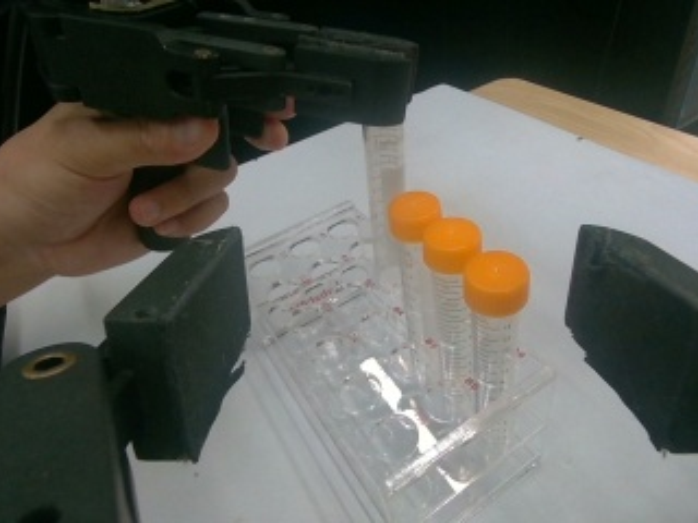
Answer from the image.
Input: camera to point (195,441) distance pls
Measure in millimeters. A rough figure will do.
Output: 80 mm.
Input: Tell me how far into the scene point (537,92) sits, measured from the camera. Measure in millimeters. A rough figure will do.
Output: 557 mm.
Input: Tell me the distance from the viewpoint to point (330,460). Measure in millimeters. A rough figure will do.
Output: 239 mm.
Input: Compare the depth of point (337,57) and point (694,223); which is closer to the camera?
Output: Point (337,57).
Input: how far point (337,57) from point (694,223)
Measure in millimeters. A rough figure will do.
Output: 299 mm.
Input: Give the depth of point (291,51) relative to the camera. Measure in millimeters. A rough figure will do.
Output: 195 mm.
